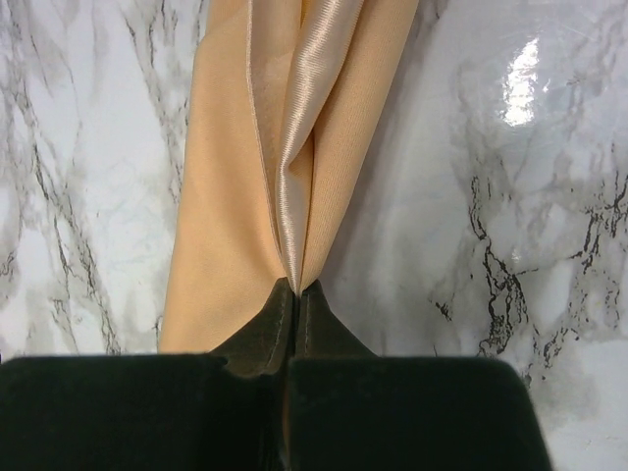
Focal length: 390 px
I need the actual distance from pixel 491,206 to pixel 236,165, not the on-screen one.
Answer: I'd say 8.9 cm.
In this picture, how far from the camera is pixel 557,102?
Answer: Approximately 11.5 cm.
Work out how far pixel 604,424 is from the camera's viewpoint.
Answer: Close to 12.6 cm.
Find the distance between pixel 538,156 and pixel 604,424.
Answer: Just about 9.1 cm.
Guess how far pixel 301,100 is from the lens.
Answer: 11.4 cm from the camera.
